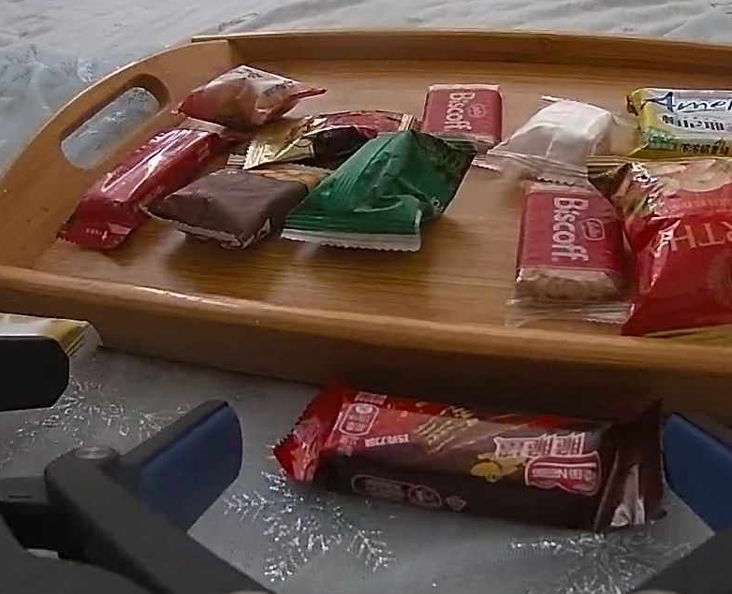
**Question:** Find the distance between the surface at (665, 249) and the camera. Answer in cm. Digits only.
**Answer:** 17.6

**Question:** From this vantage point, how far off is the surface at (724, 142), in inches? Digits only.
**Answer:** 9.3

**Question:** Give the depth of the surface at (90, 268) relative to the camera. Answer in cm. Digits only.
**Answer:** 26.3

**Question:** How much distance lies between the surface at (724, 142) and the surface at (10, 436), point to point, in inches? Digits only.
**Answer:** 10.8

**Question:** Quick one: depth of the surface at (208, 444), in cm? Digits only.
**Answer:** 12.0

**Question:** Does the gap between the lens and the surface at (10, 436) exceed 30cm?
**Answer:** Nope

